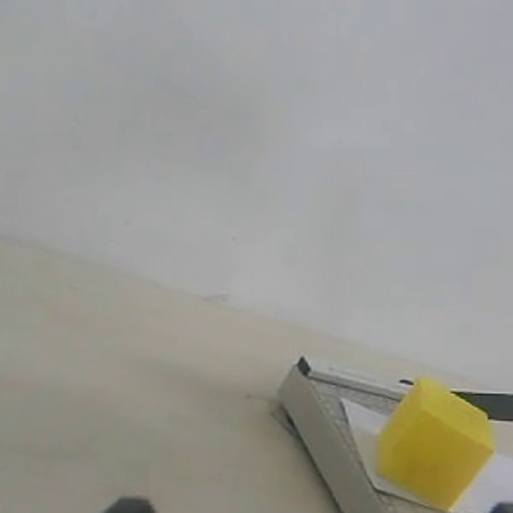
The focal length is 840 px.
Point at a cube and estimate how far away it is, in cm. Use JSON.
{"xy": [435, 440], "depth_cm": 56.8}
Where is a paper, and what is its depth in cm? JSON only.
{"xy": [500, 483], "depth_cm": 67.4}
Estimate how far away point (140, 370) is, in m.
0.624
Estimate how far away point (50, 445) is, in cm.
50.6
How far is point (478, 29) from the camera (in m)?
0.706
